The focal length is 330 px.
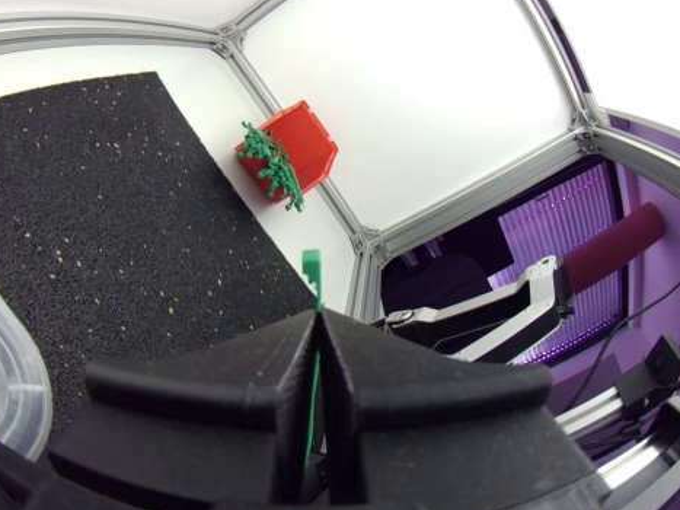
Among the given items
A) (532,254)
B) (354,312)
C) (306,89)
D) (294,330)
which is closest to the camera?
(294,330)

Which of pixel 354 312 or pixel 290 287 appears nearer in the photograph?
pixel 290 287

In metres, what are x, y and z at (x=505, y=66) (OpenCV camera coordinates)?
(0.434, -0.464, 0.662)

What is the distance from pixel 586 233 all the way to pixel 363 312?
9.360 ft

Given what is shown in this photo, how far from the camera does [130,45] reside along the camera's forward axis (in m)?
0.40

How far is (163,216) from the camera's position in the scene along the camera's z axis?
1.149 feet

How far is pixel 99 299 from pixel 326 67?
73.4cm

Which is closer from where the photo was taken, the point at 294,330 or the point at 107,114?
the point at 294,330

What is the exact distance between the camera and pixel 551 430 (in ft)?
0.11

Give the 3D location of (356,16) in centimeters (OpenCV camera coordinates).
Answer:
(5.0, -57.8, 65.5)

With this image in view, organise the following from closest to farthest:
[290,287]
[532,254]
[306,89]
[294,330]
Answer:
[294,330] → [290,287] → [306,89] → [532,254]

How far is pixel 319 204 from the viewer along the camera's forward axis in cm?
83.2

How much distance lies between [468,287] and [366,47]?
2.655 feet

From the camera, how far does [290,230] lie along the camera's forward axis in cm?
63.8

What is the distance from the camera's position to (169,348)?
0.29 metres

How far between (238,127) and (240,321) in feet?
1.38

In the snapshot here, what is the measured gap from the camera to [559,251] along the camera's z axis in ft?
8.38

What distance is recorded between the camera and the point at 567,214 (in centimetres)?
238.7

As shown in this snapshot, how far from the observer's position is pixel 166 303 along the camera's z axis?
30.8 cm

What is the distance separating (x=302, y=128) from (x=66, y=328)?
625 millimetres

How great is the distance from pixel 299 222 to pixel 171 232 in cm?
35.7

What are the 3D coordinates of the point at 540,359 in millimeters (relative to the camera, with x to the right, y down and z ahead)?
(2382, 1270, 3253)

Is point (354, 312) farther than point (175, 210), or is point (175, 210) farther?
point (354, 312)
